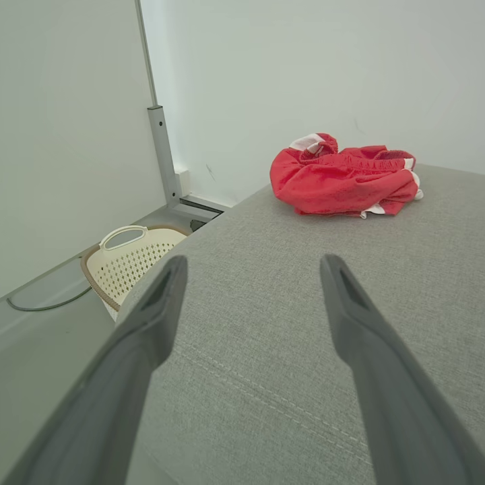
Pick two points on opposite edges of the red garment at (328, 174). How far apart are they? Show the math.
True size ~ 17.7 cm
Opposite edges: (270, 171), (418, 179)
Apparent size = sqrt((418 - 270)**2 + (179 - 171)**2) = 148 px
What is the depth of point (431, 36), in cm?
57.2
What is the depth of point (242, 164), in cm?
92.5
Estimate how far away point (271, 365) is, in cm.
24.4
